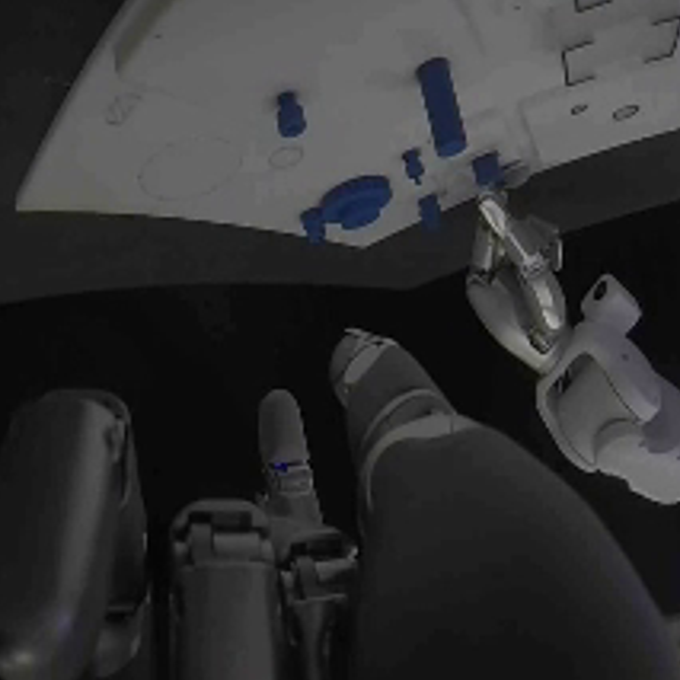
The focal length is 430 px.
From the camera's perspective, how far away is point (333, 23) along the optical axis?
0.540ft

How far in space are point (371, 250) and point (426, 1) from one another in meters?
0.409

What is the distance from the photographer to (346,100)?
219 mm

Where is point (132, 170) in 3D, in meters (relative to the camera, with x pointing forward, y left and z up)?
(0.235, 0.120, 0.083)

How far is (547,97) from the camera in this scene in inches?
10.58

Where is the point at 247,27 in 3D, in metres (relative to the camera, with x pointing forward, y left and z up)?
(0.153, 0.036, 0.097)

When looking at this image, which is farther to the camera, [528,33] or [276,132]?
[276,132]

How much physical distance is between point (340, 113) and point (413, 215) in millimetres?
262

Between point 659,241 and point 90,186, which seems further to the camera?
point 659,241

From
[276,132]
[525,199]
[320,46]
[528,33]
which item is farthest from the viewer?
[525,199]

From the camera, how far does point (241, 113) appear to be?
0.665 ft

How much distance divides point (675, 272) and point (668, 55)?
3.986ft

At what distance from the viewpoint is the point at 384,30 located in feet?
0.577

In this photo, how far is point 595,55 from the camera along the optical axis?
0.194m

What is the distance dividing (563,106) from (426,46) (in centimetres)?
14.8

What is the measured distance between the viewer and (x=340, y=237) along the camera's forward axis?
47.6cm

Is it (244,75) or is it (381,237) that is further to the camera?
(381,237)

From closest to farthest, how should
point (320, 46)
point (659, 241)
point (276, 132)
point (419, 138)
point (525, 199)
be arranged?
point (320, 46) → point (276, 132) → point (419, 138) → point (525, 199) → point (659, 241)

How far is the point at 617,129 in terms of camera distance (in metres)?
0.320

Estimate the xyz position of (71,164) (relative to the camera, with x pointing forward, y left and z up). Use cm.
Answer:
(20.4, 14.1, 8.0)

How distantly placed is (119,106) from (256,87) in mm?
64

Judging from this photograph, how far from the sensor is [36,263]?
0.913 ft

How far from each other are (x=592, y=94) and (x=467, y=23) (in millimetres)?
140
